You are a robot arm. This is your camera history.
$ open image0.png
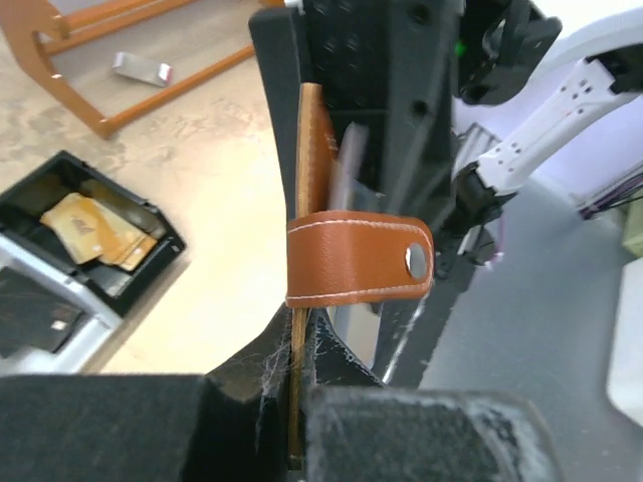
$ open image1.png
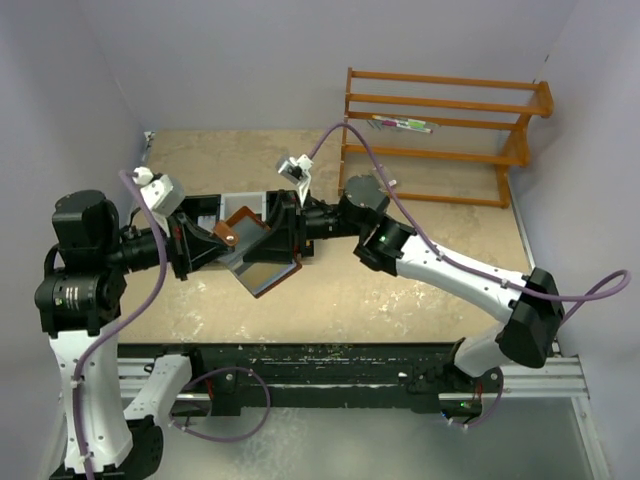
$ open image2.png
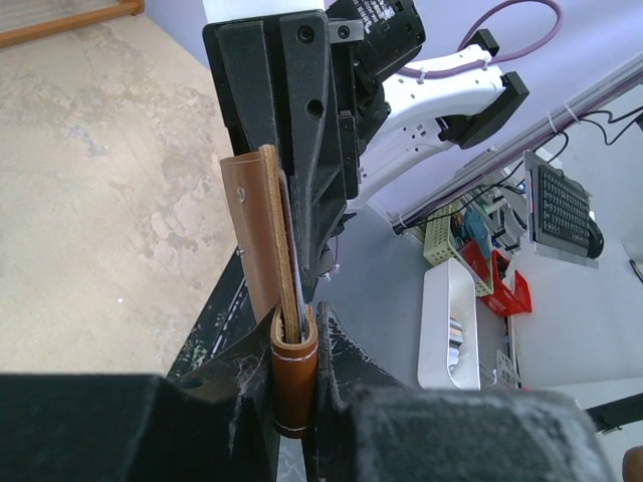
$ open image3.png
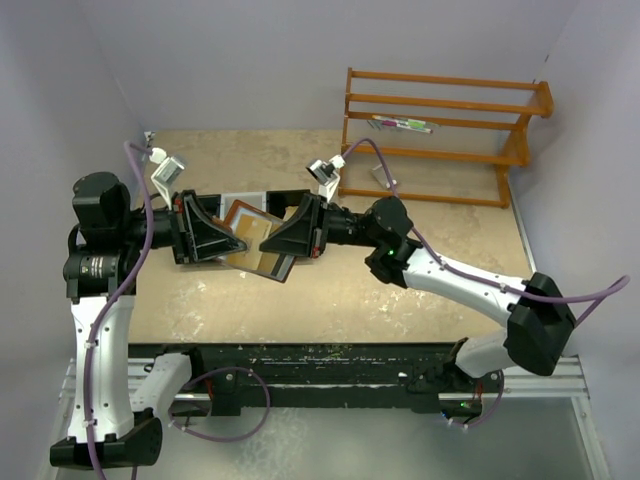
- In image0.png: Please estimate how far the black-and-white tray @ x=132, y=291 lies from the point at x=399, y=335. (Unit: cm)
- 36.5 centimeters
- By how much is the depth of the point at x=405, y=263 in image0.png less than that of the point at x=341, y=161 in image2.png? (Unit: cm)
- 11.4 centimeters
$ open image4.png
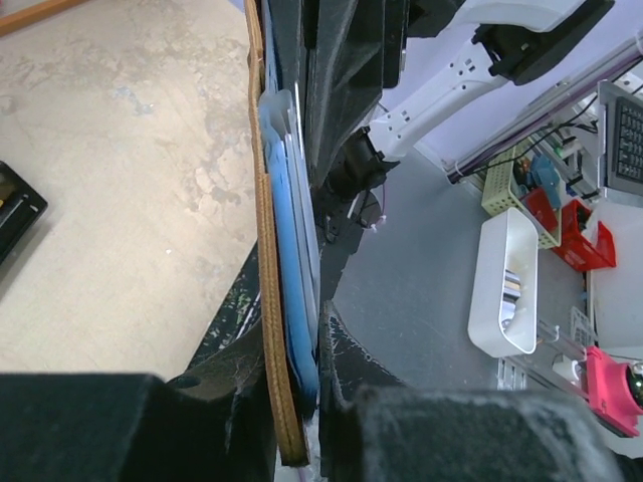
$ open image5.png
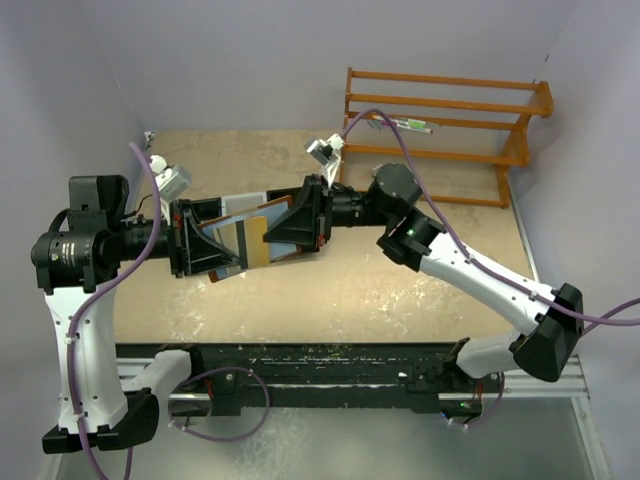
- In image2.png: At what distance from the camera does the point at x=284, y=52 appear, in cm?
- 17.7 centimeters
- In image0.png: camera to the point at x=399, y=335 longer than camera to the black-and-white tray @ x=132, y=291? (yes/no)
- yes
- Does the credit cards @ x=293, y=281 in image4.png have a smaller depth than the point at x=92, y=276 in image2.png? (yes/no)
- yes
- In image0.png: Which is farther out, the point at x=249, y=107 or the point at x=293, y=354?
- the point at x=249, y=107
